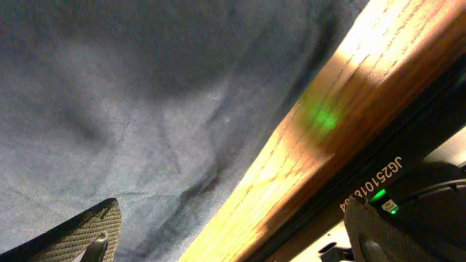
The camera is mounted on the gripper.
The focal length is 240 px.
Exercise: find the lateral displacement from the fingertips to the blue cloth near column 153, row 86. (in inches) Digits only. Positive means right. -1.4
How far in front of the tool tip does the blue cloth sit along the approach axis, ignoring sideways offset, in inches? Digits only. 1.4
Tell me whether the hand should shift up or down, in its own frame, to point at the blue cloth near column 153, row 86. up
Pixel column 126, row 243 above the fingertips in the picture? no
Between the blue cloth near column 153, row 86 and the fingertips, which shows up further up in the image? the blue cloth near column 153, row 86
